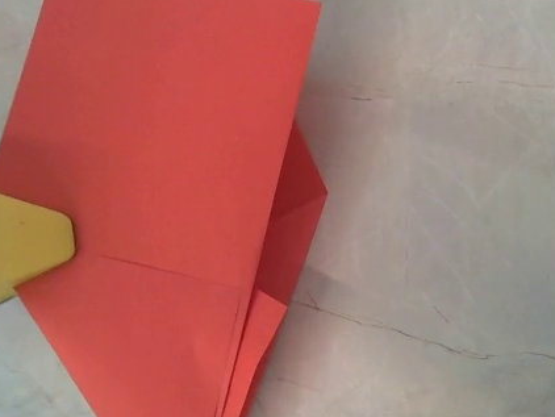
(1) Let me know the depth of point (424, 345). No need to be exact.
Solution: approx. 160 mm
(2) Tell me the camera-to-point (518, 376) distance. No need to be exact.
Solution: approx. 143 mm
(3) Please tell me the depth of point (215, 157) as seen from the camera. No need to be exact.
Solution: approx. 166 mm
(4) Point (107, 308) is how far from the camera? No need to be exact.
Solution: approx. 164 mm
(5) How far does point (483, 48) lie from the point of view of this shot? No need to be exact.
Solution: approx. 177 mm
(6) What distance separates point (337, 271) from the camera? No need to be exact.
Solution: approx. 183 mm
